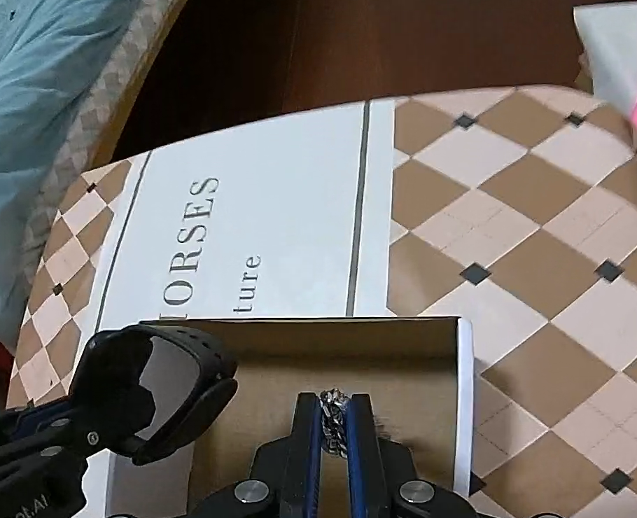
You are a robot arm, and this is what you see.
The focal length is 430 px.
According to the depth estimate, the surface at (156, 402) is 0.17 m from the camera.
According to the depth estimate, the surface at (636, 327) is 0.19 m from the camera.
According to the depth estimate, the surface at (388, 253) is 0.27 m from the camera.
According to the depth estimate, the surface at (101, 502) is 0.27 m from the camera.
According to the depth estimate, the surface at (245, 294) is 0.30 m from the camera.
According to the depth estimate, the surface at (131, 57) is 0.64 m from the camera.
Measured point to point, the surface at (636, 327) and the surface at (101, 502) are 0.39 m apart.
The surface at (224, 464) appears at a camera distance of 0.25 m.
